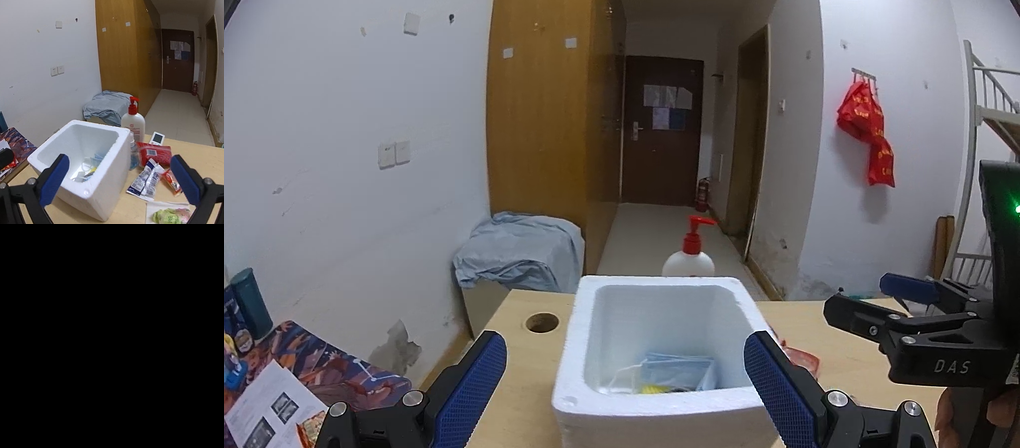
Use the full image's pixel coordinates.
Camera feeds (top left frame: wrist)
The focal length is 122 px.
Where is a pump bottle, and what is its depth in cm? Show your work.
Position in the image: (133, 124)
Edge pixels: (121, 119), (144, 119)
Apparent size = 144 - 121 = 23 px
Physical size ≈ 7.4 cm
Distance = focal length · physical size / apparent size = 122 · 7.4 / 23 = 39.3 cm
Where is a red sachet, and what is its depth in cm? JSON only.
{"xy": [172, 181], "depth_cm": 28.0}
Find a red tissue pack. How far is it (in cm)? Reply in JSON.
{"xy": [153, 153], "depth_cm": 34.1}
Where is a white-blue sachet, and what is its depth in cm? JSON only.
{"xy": [148, 180], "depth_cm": 29.6}
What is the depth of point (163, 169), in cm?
32.4
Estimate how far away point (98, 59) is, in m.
1.620
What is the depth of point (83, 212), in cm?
22.9
